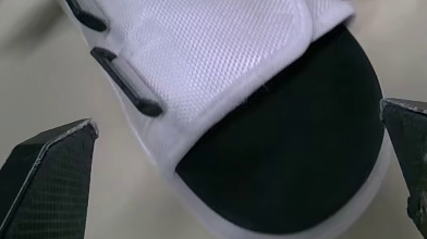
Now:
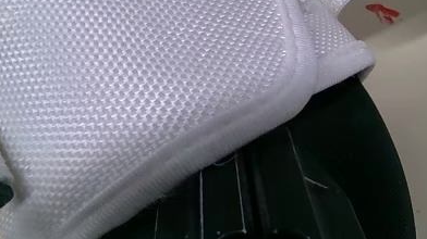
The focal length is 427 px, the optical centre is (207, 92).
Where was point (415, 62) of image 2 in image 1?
[387, 8]
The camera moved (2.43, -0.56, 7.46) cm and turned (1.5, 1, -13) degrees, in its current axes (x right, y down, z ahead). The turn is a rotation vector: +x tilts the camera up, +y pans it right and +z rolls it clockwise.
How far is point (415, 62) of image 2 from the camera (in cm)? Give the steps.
In image 1: (387, 8)
Lens distortion: small
Without the rotation = (387, 8) rotated by (-1.5, -1, 13) degrees = (391, 61)
Disparity in x = 391 - 415 = -24 px
Pixels from centre = 391 - 207 = 184 px
Depth = (focal length × move right - pixels from centre × move ahead) / disparity = (427 × 2.43 - 184 × 7.46) / (-24) = (1037.61 - 1372.64) / (-24) = -335.03 / (-24) = 14.0 cm
